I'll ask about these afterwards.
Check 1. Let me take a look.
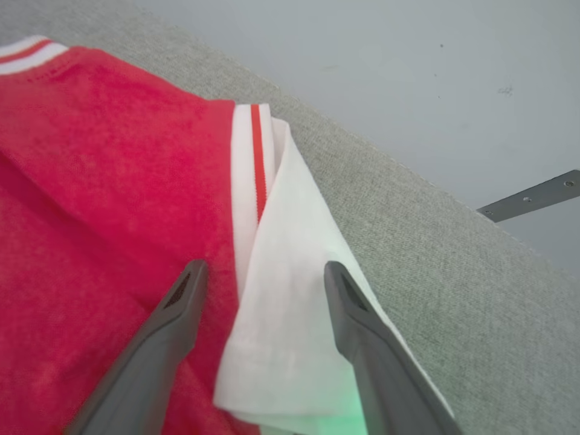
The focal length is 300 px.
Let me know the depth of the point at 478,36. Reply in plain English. The point at 478,36 sits about 24.1 cm away.
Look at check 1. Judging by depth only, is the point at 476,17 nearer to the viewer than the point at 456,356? no
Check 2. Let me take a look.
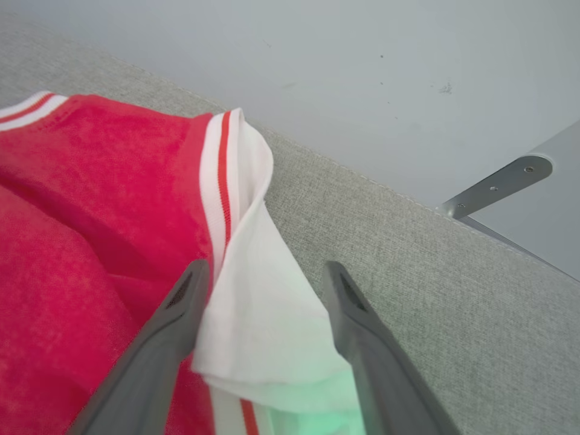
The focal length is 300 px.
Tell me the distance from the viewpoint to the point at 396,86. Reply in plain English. Its depth is about 29.7 cm.
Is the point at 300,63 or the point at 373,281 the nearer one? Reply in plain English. The point at 373,281, it seems.
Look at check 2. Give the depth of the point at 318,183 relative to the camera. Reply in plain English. About 18.0 cm from the camera.
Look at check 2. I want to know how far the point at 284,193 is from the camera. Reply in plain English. Looks like 17.0 cm.
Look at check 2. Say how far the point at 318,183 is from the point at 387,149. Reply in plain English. Somewhere around 21.4 cm.
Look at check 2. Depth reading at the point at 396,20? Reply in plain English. About 24.8 cm.
